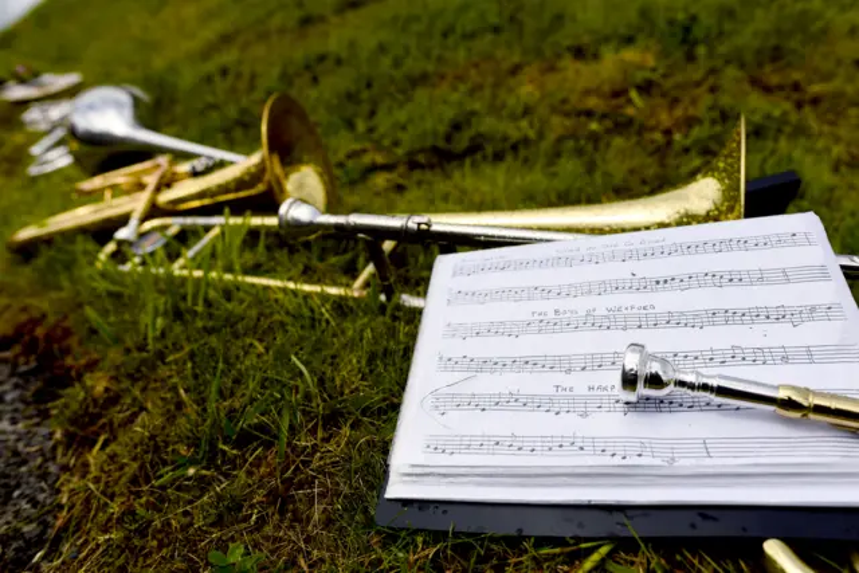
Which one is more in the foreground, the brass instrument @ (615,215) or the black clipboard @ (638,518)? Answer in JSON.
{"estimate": "black clipboard"}

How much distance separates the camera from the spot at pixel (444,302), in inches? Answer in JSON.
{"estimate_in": 29}

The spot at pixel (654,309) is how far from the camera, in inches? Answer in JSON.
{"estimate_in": 26}

